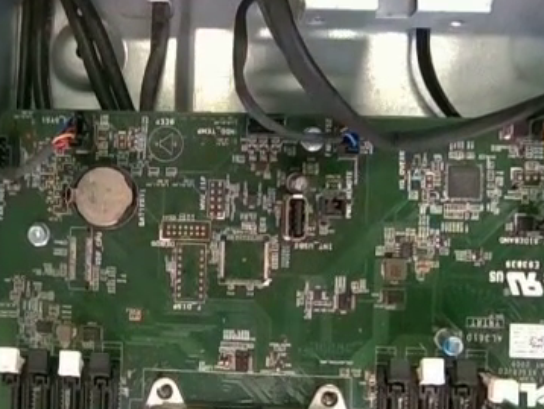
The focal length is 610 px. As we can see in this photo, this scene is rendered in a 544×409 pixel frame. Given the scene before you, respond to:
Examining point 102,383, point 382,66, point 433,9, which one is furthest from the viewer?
point 382,66

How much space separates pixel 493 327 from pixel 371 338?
0.04 m

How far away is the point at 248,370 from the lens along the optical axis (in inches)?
8.18

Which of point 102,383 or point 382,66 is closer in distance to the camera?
point 102,383

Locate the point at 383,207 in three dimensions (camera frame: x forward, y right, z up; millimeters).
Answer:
(212, 37, -1)

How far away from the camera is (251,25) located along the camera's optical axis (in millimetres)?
223

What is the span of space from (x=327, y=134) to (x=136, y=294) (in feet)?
0.28

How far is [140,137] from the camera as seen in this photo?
207 mm

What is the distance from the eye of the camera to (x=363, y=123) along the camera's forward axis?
178 mm

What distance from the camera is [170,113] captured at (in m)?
0.21

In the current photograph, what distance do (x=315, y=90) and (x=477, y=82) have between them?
96 millimetres

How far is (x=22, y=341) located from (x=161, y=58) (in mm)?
113

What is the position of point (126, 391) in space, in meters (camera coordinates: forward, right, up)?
(0.205, -0.050, -0.065)

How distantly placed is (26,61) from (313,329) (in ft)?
0.47

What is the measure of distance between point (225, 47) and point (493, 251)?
0.387 feet

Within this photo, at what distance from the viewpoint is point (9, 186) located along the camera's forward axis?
0.20 metres

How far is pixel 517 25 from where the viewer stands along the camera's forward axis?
22.9 centimetres

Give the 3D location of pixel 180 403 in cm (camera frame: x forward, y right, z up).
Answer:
(20.5, -3.2, -6.8)

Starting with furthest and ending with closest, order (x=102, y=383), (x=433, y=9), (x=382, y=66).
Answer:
(x=382, y=66) → (x=102, y=383) → (x=433, y=9)

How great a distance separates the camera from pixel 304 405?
209mm

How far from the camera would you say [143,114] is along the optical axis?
20.7cm

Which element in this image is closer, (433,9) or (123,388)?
(433,9)
